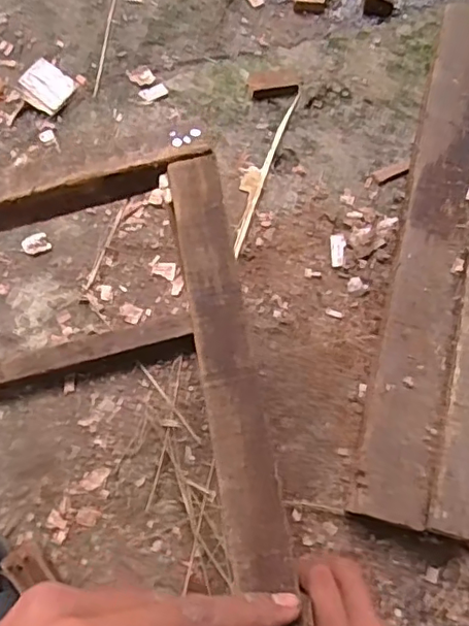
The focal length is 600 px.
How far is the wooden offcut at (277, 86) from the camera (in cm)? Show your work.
Edges: (247, 87), (300, 79)
Real size ≈ 6.3 cm
Size in pixels = √((300 − 247)² + (87 − 79)²) = 54 px
Depth = focal length × real size / size in pixels = 600 × 6.3 / 54 = 70.0 cm
